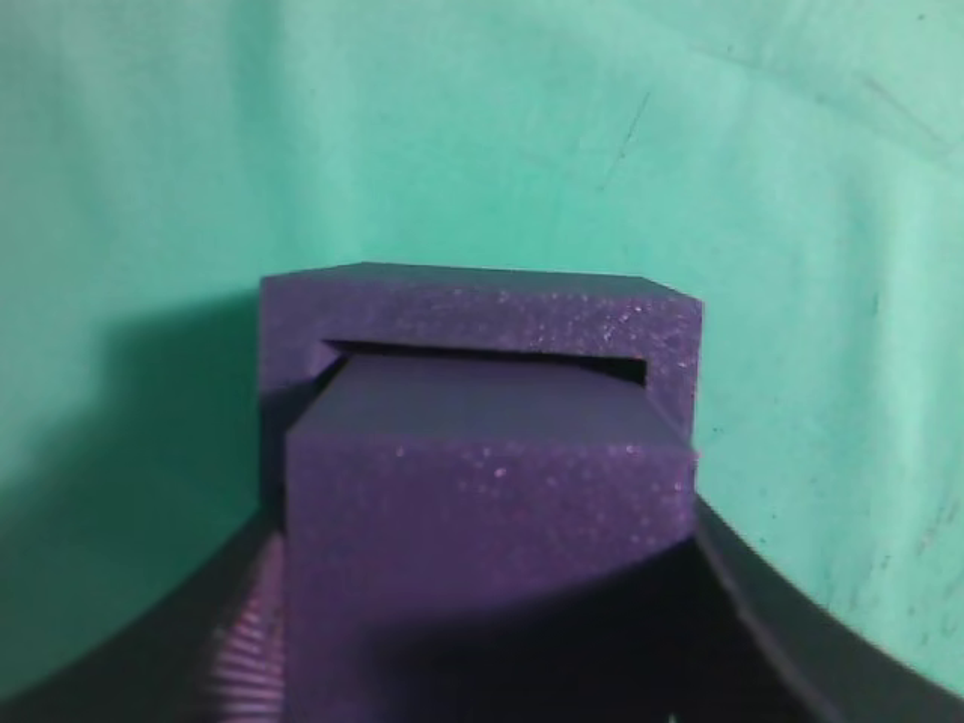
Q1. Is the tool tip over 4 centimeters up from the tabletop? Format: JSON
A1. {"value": true}

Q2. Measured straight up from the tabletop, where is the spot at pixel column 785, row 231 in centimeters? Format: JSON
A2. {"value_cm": 0.0}

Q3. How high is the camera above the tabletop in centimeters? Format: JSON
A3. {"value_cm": 21.8}

